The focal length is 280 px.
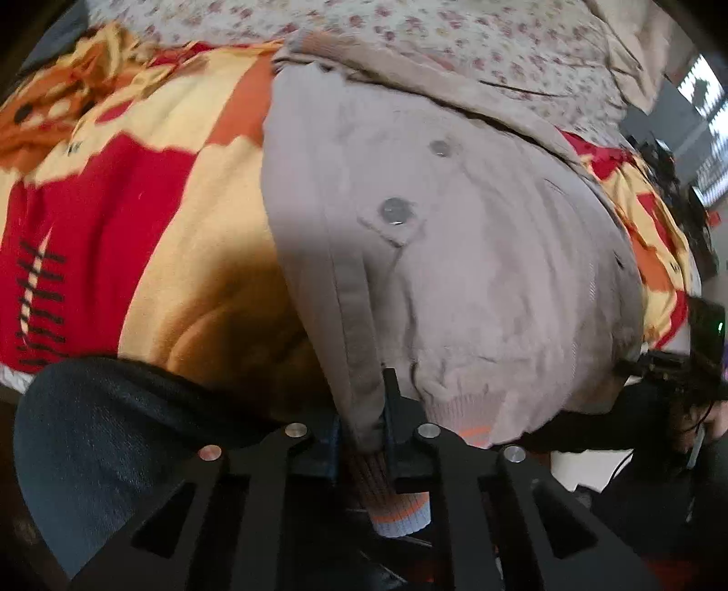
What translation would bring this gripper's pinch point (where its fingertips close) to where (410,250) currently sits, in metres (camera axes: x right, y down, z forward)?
(0.024, -0.062, 0.008)

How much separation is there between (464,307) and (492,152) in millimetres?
150

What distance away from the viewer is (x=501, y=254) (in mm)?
155

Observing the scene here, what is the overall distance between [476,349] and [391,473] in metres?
0.083

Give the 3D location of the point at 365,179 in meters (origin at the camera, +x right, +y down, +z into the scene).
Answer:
(0.001, -0.070, 0.146)

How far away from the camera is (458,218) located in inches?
6.09

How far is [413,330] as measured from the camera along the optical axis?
0.127 meters

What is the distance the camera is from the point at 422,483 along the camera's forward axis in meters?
0.064

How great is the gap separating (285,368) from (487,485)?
9.6cm

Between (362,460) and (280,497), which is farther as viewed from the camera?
(362,460)

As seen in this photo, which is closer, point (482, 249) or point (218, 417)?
point (218, 417)

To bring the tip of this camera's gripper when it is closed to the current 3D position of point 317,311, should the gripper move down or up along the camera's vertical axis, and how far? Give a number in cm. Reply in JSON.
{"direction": "up", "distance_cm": 3.2}

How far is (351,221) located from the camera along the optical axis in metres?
0.123

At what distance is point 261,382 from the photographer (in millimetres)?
119

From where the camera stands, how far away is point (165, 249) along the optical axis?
10.6 cm

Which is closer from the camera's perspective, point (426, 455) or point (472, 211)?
point (426, 455)

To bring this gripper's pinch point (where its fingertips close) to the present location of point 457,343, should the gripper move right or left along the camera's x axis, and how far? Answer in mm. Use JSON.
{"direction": "right", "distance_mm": 45}

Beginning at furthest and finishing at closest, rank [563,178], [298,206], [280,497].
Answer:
[563,178], [298,206], [280,497]

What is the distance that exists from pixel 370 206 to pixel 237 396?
11.5 cm

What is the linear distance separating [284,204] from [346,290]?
5.3cm

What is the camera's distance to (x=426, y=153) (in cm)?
16.7

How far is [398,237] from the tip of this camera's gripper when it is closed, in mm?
71

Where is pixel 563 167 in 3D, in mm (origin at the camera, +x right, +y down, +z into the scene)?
(258, -178, 263)

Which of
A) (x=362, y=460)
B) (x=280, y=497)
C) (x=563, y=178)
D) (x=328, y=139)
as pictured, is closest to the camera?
(x=280, y=497)

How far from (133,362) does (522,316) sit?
204 mm

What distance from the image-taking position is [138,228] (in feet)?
0.339

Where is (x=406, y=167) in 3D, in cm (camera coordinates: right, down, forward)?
(2.6, -8.5, 15.7)
